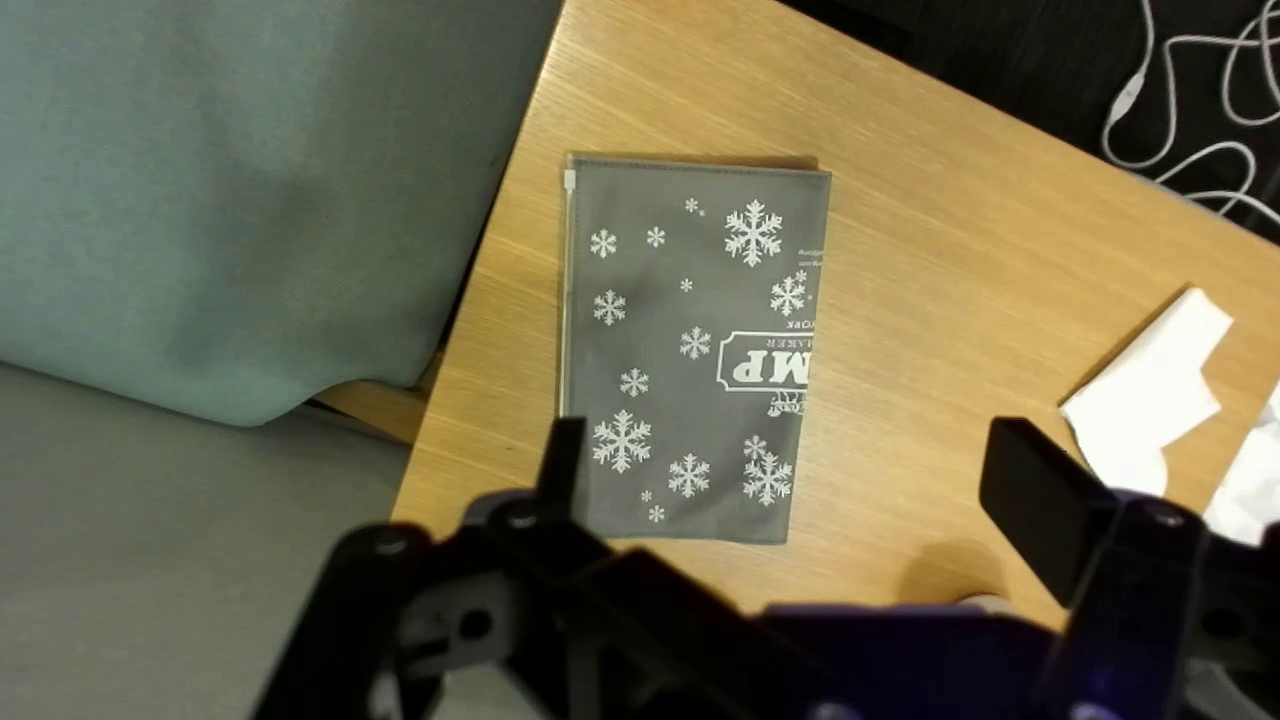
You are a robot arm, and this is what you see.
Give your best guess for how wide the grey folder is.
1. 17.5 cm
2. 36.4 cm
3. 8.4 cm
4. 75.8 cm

1

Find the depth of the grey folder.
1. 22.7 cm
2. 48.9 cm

2

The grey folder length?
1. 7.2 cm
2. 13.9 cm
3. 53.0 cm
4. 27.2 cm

4

